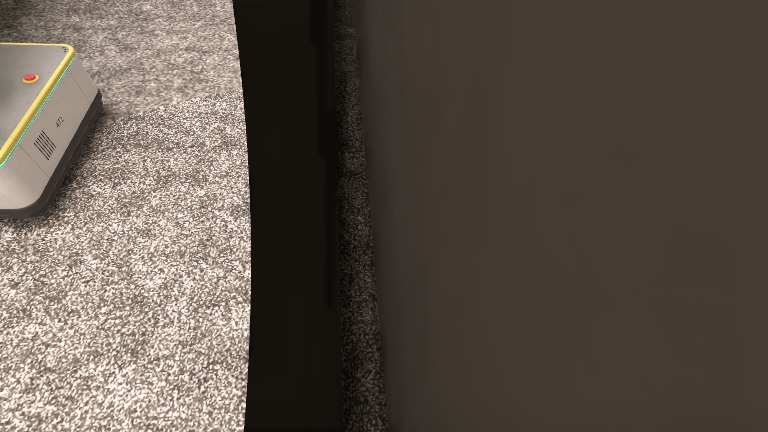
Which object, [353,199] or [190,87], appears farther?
[190,87]

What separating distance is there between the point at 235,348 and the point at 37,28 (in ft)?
6.89

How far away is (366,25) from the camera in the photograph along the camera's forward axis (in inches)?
56.10

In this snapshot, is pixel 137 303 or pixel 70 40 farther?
pixel 70 40

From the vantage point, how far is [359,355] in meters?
1.15

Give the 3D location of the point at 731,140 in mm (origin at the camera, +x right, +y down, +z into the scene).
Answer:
(103, -22, 115)

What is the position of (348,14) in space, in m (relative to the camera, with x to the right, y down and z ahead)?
(-0.213, -1.210, 2.336)

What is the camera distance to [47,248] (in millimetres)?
1281

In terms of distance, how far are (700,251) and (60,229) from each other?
5.582ft

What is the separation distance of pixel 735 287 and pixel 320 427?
125 mm

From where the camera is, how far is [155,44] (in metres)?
2.00

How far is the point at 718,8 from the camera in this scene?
11.8cm

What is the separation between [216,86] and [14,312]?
1172mm

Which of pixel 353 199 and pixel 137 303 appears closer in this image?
pixel 137 303

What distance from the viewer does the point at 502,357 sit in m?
0.28

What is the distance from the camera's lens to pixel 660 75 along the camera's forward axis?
0.14 metres

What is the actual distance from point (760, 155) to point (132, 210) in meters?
1.63

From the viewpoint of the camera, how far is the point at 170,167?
5.006 ft

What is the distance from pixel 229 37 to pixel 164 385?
1771mm

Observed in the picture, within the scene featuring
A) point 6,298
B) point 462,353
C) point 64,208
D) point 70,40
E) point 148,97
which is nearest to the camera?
point 462,353

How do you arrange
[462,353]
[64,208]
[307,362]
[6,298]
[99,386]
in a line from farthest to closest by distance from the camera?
[64,208] > [6,298] > [99,386] > [462,353] > [307,362]

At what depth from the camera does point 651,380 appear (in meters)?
0.15

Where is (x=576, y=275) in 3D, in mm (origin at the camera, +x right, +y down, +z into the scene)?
(95, 29, 192)
